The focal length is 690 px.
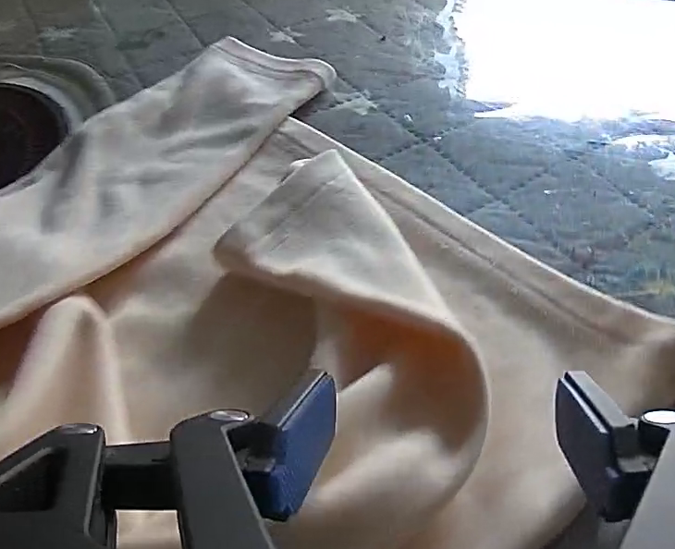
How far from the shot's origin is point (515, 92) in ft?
1.22

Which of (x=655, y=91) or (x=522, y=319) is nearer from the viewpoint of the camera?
(x=522, y=319)

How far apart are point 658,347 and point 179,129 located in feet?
0.82

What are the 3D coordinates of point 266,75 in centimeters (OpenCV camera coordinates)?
(-4.2, -11.2, 37.9)

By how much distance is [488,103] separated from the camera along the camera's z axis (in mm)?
362

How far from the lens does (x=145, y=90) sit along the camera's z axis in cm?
36.4

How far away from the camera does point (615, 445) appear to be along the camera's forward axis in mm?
91

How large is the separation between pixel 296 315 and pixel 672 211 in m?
0.18

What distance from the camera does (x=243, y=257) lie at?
254mm

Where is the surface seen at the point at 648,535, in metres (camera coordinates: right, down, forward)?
(0.032, 0.029, 0.064)

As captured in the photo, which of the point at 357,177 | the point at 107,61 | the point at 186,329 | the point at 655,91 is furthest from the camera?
the point at 107,61

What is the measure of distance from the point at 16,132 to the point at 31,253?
139 millimetres

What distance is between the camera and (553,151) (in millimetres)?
327

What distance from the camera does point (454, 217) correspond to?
0.939 ft

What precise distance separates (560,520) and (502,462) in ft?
0.08

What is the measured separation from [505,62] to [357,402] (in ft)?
0.92

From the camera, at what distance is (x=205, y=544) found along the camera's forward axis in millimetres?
69

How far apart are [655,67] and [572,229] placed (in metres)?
0.19

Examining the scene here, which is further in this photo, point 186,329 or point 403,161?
point 403,161

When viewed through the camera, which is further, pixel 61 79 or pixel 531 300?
pixel 61 79

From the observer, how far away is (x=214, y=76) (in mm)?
372

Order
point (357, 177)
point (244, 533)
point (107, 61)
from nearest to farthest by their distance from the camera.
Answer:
point (244, 533) → point (357, 177) → point (107, 61)

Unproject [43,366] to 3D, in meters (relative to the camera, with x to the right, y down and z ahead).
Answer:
(-0.098, 0.031, 0.213)
